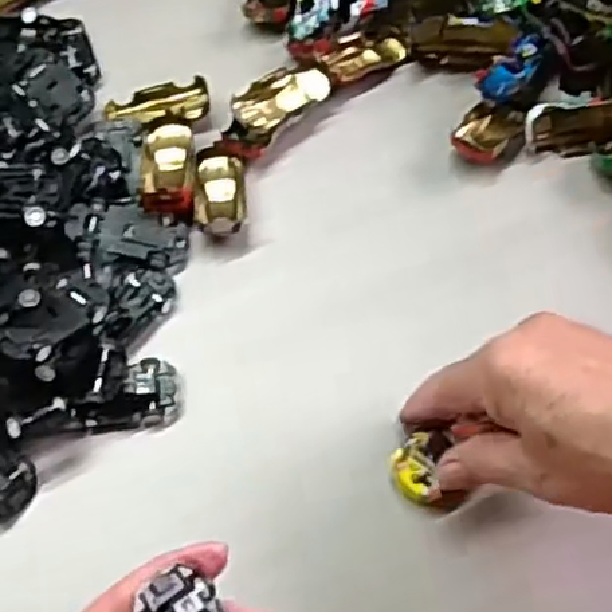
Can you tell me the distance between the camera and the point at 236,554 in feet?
1.37

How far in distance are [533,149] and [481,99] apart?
4.1 cm

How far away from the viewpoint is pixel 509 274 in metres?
0.46

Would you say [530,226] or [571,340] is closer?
[571,340]

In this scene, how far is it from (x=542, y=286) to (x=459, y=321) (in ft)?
0.15

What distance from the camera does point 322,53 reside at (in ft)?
1.74

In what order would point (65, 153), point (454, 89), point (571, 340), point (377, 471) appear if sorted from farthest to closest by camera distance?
point (454, 89), point (65, 153), point (377, 471), point (571, 340)

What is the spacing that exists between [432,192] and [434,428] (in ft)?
0.48

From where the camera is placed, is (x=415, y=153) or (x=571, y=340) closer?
(x=571, y=340)

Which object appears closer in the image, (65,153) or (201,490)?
(201,490)

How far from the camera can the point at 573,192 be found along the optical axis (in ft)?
1.62

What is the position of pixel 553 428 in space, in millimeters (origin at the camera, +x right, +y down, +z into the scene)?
(89, 43, 332)

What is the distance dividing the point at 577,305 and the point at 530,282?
0.083ft

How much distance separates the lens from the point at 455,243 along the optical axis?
1.555ft

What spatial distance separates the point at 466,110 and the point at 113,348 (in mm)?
245

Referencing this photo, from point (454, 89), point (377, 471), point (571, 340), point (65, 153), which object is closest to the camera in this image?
point (571, 340)

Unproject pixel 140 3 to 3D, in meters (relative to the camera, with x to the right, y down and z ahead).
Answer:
(-0.110, -0.202, 0.573)

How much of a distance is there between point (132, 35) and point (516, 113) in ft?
0.81

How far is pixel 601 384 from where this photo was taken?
329mm

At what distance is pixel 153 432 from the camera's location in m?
0.43

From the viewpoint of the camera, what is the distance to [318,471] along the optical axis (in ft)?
1.40

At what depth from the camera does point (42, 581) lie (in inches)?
16.07

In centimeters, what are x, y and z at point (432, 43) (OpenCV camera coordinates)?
(7.7, -16.0, 53.4)
